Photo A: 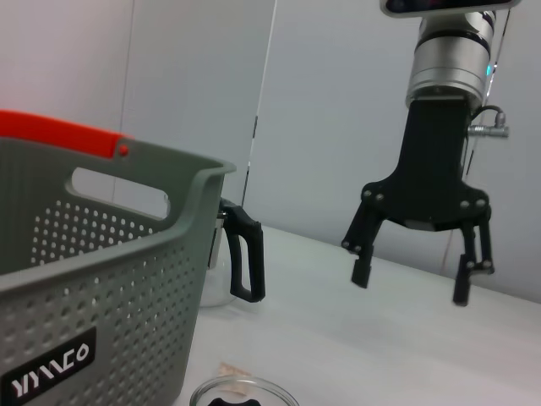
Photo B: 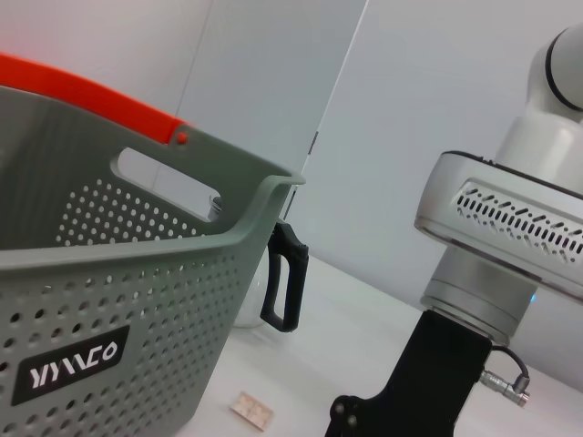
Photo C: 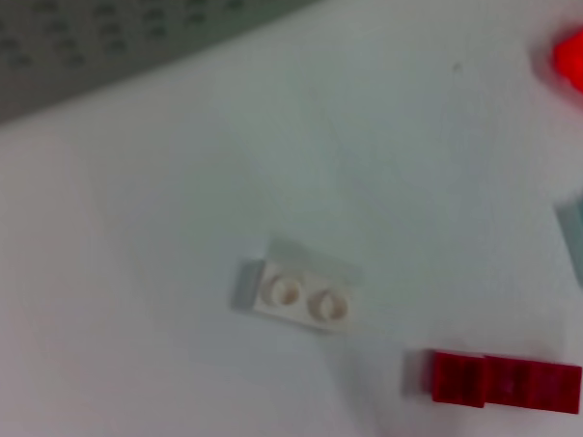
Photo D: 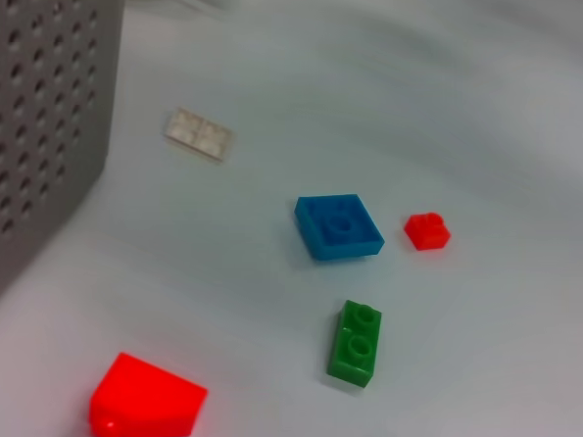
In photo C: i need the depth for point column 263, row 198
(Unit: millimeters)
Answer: It's about 188 mm away.
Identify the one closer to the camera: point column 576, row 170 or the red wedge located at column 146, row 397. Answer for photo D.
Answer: Going with the red wedge located at column 146, row 397.
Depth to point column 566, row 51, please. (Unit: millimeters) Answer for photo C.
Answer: The depth is 201 mm.
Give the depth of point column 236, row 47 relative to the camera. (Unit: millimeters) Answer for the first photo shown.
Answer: Approximately 846 mm.
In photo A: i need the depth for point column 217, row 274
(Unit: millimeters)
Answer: Looks like 655 mm.
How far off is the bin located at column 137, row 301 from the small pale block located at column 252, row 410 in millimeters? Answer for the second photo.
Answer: They're about 212 mm apart.
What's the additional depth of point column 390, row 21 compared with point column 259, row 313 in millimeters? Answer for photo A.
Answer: Point column 390, row 21 is farther by 251 mm.
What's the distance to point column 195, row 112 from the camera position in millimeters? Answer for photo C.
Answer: I'd say 184 mm.
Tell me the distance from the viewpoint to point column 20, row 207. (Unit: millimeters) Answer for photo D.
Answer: Roughly 190 mm.
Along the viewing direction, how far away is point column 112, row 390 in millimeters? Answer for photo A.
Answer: Estimated at 303 mm.
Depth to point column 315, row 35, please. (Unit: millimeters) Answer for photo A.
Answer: The depth is 911 mm.
